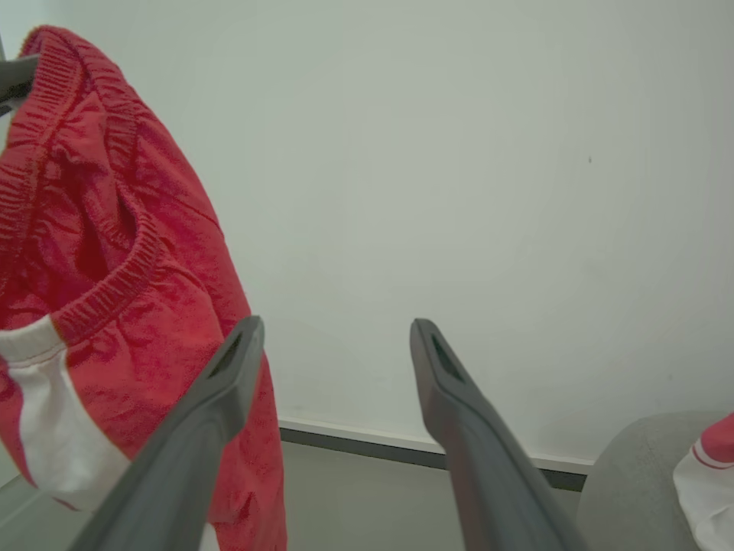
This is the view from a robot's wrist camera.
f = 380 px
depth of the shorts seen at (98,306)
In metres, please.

0.138 metres

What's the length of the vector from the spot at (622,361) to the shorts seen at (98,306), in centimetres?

71.5 centimetres

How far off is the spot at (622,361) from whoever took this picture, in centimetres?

61.5 centimetres

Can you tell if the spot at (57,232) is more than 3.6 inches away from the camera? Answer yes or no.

yes

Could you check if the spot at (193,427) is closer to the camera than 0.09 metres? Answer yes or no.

yes

